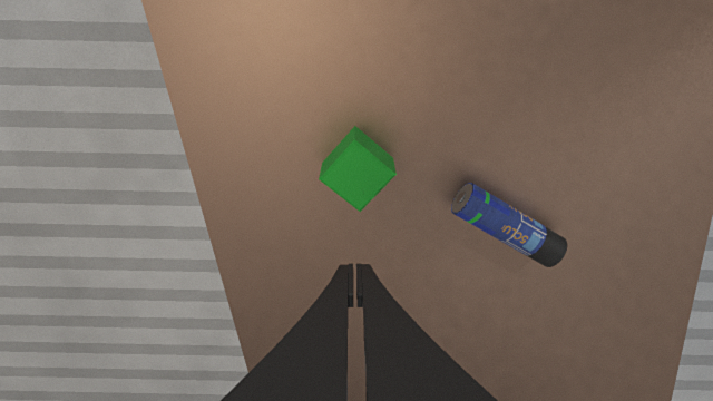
depth diff the spot at (592, 319) - the cube at (358, 169) (mm)	76
the battery at (508, 225) distance from viewpoint (mm)	265
deeper of the spot at (589, 283) and the spot at (326, 60)	spot at (589, 283)
the spot at (216, 215) camera depth (mm)	287
depth of the spot at (388, 148) (mm)	268
the spot at (469, 81) observed depth (mm)	252
the spot at (225, 219) depth estimate (mm)	288
